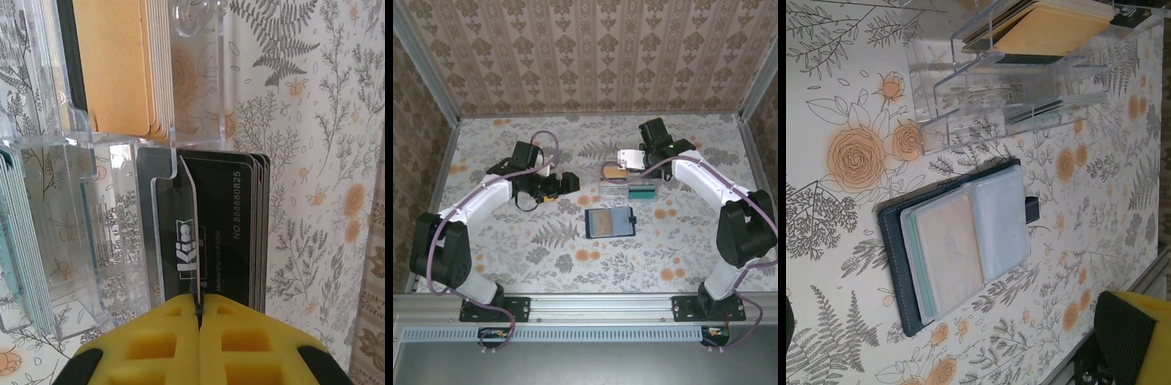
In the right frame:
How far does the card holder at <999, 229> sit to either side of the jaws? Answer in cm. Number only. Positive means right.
+5.2

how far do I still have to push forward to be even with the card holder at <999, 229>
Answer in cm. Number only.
16.6

